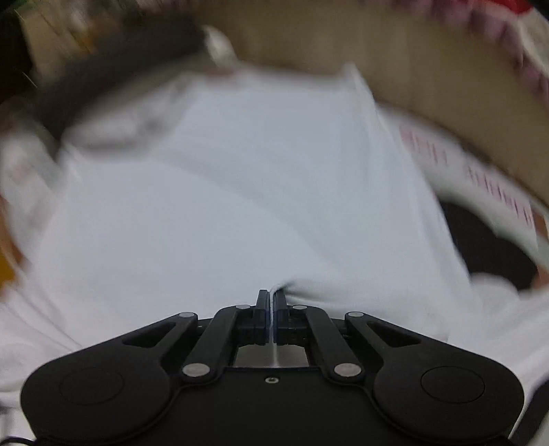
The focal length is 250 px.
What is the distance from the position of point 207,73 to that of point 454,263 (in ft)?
1.60

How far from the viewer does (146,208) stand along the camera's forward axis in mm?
236

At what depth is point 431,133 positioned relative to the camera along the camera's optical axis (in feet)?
1.07

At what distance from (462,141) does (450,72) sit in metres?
0.12

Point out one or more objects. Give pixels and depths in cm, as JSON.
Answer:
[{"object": "white garment", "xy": [223, 192], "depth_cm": 24.5}, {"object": "tan headboard", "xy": [430, 68], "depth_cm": 29.2}]

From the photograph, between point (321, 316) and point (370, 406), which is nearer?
point (370, 406)

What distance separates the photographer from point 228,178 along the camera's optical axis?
25.8 cm

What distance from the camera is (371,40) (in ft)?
1.04

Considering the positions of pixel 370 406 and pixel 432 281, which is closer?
pixel 370 406

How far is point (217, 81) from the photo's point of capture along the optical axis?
0.41m

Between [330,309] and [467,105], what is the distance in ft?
1.28

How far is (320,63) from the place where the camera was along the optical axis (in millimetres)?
403

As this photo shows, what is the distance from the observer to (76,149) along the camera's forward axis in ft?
0.92

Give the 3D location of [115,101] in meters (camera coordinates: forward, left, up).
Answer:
(0.297, 0.236, 0.186)

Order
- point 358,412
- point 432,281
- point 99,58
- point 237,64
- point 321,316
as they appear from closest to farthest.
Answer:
point 358,412 → point 321,316 → point 432,281 → point 99,58 → point 237,64

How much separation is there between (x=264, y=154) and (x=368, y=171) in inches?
4.60

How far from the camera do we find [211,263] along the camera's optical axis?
199 millimetres

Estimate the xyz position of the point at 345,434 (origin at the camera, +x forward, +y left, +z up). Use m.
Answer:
(0.035, -0.014, -0.041)
